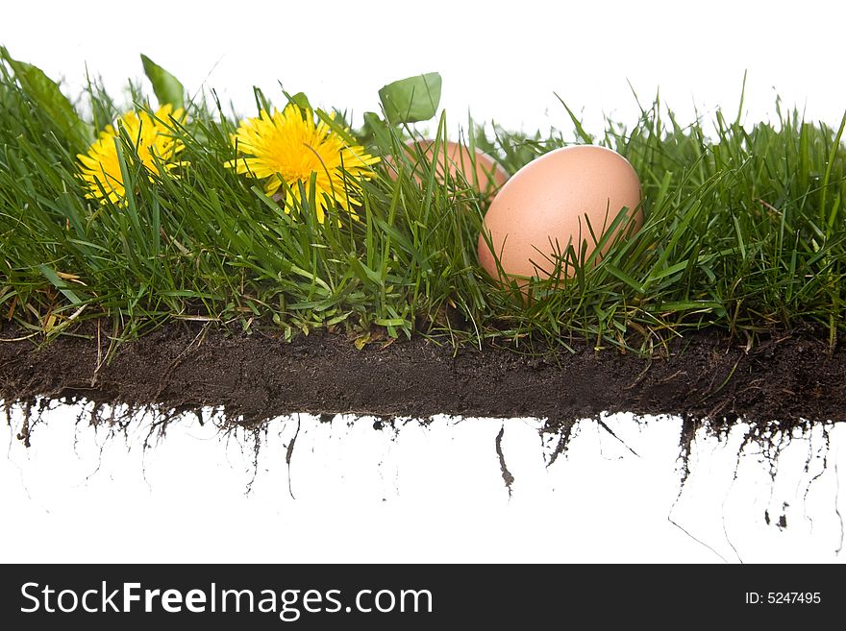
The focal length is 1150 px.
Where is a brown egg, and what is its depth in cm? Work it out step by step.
Location: (558, 208)
Opposite edges: (479, 258), (631, 166)
Span in pixels = sqrt((631 - 479)^2 + (258 - 166)^2) = 178 px
Actual span ≈ 5.4 cm
Distance = focal length * actual span / span in pixels = 1150 * 5.4 / 178 = 34.9 cm
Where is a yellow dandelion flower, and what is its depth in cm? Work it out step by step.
Location: (301, 158)
Opposite edges: (237, 130), (360, 185)
Span in pixels = sqrt((360 - 237)^2 + (185 - 130)^2) = 135 px
Actual span ≈ 4.4 cm
Distance = focal length * actual span / span in pixels = 1150 * 4.4 / 135 = 37.5 cm
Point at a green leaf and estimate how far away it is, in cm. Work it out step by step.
Location: (411, 98)
Opposite edges: (384, 109), (440, 84)
Span in pixels = sqrt((440 - 384)^2 + (109 - 84)^2) = 61 px
Actual span ≈ 2.2 cm
Distance = focal length * actual span / span in pixels = 1150 * 2.2 / 61 = 41.5 cm
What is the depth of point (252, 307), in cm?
35.8
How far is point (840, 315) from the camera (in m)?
0.359
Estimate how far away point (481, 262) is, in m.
0.369
